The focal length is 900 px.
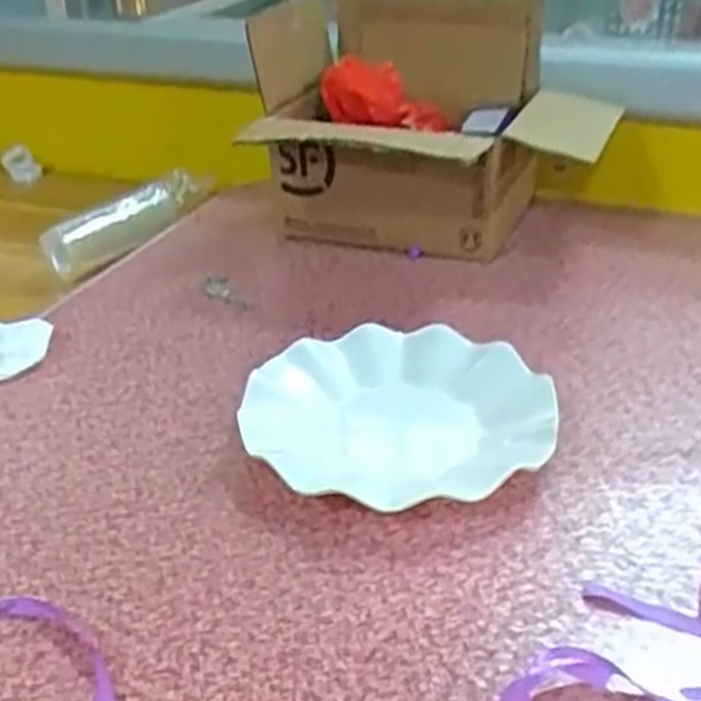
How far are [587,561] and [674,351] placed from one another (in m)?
0.221

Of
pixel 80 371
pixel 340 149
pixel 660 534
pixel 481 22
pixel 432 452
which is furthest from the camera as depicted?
pixel 481 22

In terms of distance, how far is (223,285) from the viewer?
73.2 centimetres

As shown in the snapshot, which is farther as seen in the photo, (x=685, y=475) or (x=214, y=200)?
(x=214, y=200)

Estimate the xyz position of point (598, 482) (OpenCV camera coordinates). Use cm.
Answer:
(13.9, 7.4, 50.3)

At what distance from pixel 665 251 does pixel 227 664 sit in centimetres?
52.6

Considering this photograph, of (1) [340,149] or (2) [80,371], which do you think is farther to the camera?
(1) [340,149]

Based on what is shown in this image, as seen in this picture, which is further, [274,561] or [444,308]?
[444,308]

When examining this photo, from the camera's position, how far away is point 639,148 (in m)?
0.812

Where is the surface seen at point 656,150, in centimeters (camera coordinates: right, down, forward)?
(26.5, -17.0, 81.0)

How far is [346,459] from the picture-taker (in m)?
0.510

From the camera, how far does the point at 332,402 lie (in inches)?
21.71

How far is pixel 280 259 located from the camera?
2.527ft

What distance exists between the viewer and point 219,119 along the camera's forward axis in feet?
3.411

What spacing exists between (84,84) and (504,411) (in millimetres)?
749

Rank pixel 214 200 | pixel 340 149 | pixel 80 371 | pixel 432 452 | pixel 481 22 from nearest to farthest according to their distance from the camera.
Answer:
pixel 432 452 → pixel 80 371 → pixel 340 149 → pixel 481 22 → pixel 214 200

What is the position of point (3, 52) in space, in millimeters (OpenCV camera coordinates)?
(-398, -337, 1079)

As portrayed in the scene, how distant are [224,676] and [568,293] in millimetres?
421

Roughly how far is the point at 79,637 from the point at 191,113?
751 mm

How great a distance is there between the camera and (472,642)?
0.405m

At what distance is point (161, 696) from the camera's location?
1.255ft

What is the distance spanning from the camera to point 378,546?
0.462 meters

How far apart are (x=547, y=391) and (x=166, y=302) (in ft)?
1.069
